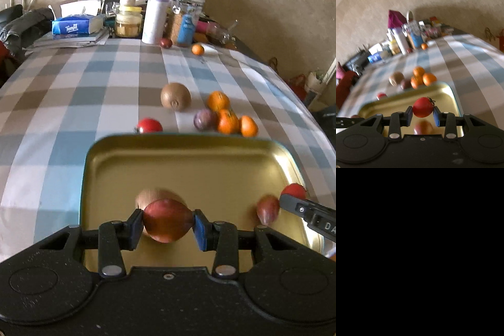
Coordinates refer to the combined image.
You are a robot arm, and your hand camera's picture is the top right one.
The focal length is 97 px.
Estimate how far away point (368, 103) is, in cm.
28.5
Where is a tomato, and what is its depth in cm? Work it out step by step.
Pixel: (422, 107)
Edges: (415, 101), (431, 113)
Apparent span = sqrt((431 - 415)**2 + (113 - 101)**2) = 20 px
Real span ~ 2.8 cm
Distance = focal length * real span / apparent span = 97 * 2.8 / 20 = 13.6 cm
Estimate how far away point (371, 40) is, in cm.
156.3
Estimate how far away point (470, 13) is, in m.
1.229
